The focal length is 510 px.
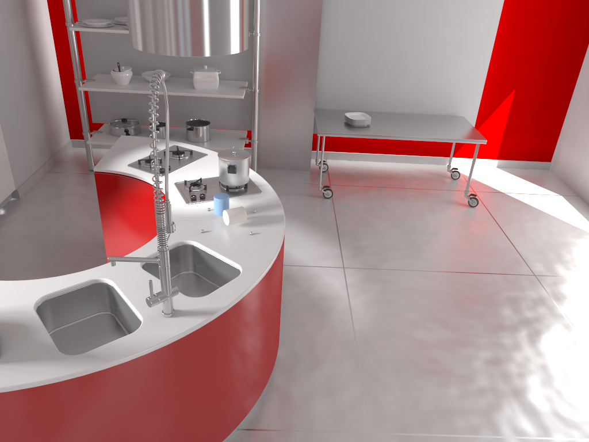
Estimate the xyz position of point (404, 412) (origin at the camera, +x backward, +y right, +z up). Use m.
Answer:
(-2.75, 0.59, -1.03)

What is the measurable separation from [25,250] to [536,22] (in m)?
5.19

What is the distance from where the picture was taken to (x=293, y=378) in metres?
2.92

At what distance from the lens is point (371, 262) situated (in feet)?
13.2

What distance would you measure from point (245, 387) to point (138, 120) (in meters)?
3.48

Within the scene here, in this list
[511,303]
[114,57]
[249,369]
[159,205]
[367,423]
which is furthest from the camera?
[114,57]

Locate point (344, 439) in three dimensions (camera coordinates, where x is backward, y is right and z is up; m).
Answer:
(-2.58, 0.25, -1.11)

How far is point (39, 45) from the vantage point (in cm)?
492

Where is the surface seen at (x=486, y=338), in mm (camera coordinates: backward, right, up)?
(-3311, 1249, -760)

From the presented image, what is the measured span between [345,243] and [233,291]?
7.22 feet

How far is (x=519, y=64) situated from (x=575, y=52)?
0.57 metres

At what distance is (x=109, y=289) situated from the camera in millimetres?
2206

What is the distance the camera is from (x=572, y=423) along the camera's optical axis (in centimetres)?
275

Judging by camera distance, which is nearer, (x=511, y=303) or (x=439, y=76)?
(x=511, y=303)

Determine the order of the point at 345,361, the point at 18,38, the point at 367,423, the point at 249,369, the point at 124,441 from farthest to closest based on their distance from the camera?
the point at 18,38 > the point at 345,361 > the point at 367,423 > the point at 249,369 > the point at 124,441

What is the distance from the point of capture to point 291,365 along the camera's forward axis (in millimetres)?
3004

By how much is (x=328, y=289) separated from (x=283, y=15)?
2670 millimetres

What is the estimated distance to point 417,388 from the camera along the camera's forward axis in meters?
2.90

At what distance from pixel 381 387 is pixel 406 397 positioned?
0.48 feet

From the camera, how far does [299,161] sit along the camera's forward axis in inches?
216

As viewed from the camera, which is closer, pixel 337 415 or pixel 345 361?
pixel 337 415

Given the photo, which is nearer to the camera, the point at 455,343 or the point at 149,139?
the point at 455,343

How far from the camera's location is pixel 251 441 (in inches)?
100
